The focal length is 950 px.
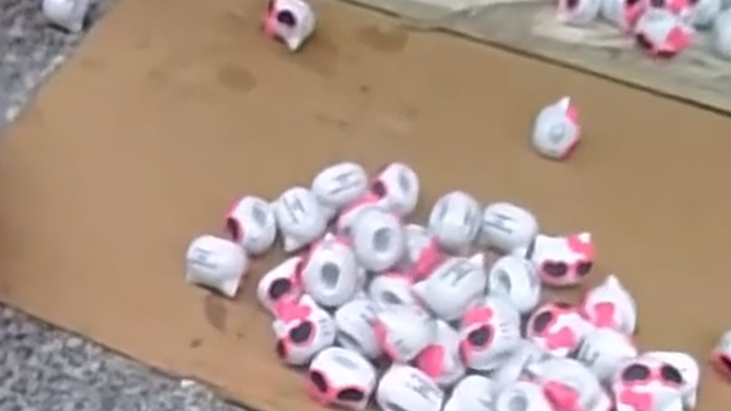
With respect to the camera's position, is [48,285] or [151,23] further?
[151,23]

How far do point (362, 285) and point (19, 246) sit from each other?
0.498 ft

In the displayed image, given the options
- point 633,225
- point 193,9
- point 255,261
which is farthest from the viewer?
point 193,9

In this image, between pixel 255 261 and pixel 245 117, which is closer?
pixel 255 261

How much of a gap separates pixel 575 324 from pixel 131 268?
0.19 meters

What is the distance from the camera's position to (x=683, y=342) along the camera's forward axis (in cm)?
41.4

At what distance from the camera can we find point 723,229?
1.509 ft

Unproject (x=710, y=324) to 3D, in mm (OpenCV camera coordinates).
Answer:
(153, 53, 424)

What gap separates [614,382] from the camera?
0.37 meters

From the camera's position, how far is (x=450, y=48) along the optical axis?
0.51m

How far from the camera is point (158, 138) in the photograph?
17.86 inches

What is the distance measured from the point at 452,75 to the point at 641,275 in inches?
5.59

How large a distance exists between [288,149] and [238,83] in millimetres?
48

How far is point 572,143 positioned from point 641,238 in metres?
0.06

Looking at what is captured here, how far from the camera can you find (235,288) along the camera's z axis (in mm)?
398

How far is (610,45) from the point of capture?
0.51m

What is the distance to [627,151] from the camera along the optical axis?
1.574 ft

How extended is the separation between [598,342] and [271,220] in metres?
0.15

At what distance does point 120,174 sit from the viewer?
0.44 metres

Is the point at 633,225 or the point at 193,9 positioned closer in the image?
the point at 633,225

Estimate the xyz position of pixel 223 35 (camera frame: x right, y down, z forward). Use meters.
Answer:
(-0.074, -0.089, 0.500)

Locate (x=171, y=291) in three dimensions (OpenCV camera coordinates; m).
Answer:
(-0.084, 0.037, 0.406)

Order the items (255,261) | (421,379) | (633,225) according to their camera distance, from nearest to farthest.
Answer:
(421,379) < (255,261) < (633,225)
